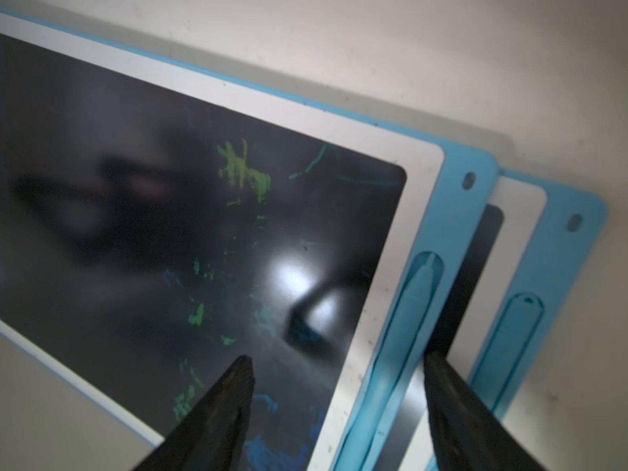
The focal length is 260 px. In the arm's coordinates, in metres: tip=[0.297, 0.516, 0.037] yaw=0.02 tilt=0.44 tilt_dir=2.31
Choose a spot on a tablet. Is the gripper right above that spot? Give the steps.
Tablet: at (198, 218)
Spot straight below the gripper: (345, 362)
Error right in the picture: about -0.065 m
Error up in the picture: about 0.050 m
Picture right, in the arm's axes = (cos(yaw), sin(yaw)) = (cos(0.02), sin(0.02)) = (1.000, 0.020)
Picture up, in the arm's axes = (-sin(yaw), cos(yaw)) = (-0.020, 1.000)
Move = error right * picture right + error up * picture up = -0.065 * (1.000, 0.020) + 0.050 * (-0.020, 1.000) = (-0.066, 0.049) m
New position = tip + move = (0.297, 0.516) + (-0.066, 0.049) = (0.231, 0.565) m
Length of the move = sqrt((-0.066)^2 + 0.049^2) = 0.082 m
Lined up (within 0.02 m)? 0.082 >= 0.02, so no
